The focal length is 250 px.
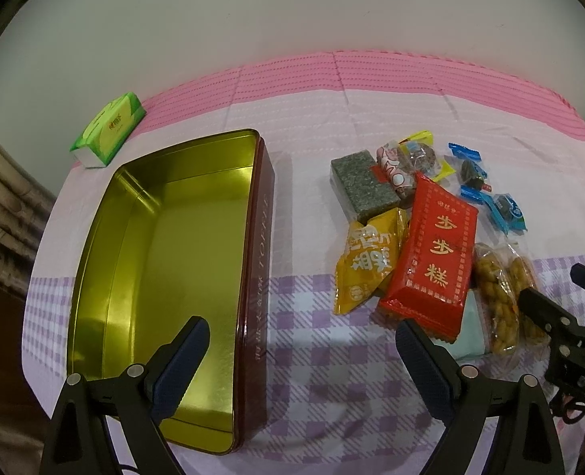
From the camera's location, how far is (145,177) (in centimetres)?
23.6

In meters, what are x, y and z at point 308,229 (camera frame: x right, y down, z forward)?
(0.013, -0.006, 0.197)

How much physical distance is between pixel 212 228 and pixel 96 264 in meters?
0.127

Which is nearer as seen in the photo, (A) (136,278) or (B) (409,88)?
(A) (136,278)

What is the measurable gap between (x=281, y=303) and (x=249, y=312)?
0.143 ft

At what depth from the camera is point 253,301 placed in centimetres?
14.1

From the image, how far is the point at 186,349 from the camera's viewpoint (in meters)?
0.081

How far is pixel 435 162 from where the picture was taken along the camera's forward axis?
0.611 ft

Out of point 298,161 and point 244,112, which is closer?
point 298,161

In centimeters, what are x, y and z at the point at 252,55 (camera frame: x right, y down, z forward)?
(-7.5, -32.7, 35.1)

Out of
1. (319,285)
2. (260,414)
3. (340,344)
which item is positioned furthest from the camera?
(319,285)

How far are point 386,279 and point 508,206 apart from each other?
140mm

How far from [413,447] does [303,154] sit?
10.58 inches

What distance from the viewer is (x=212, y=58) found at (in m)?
0.350

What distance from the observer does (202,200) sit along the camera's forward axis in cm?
23.1

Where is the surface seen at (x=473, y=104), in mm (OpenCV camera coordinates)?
(252, -194, 241)

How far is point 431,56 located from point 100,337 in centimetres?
62.3

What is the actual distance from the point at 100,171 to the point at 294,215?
0.367 metres

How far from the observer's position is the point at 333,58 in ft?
1.064

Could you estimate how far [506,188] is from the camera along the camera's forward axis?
17.9 cm

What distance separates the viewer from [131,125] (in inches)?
13.52

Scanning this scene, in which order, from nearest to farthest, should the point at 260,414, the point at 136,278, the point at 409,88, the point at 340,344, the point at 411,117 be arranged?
the point at 260,414 < the point at 340,344 < the point at 136,278 < the point at 411,117 < the point at 409,88

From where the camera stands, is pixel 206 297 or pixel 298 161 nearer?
pixel 206 297
